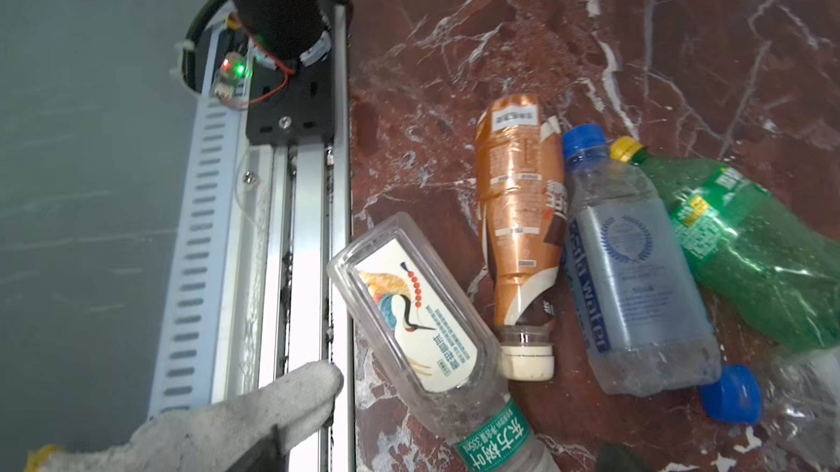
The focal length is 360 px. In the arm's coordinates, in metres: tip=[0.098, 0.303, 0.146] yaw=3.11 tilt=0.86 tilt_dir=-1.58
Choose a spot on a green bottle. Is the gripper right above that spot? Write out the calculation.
Green bottle: at (798, 285)
Spot straight below the gripper: (436, 433)
Gap right in the image ≈ 0.193 m
Gap up in the image ≈ 0.065 m
Image right, in the arm's axes = (cos(yaw), sin(yaw)) = (cos(3.11), sin(3.11)) = (-1.000, 0.032)
Image up, in the arm's axes = (-sin(yaw), cos(yaw)) = (-0.032, -1.000)
Move = gap right · image right + gap up · image up = 0.193 · (-1.000, 0.032) + 0.065 · (-0.032, -1.000) = (-0.195, -0.059) m
New position = tip + move = (0.098, 0.303) + (-0.195, -0.059) = (-0.097, 0.244) m
Length of the move = √((-0.195)² + (-0.059)²) = 0.204 m
Lined up (within 0.02 m)? 0.204 ≥ 0.02, so no
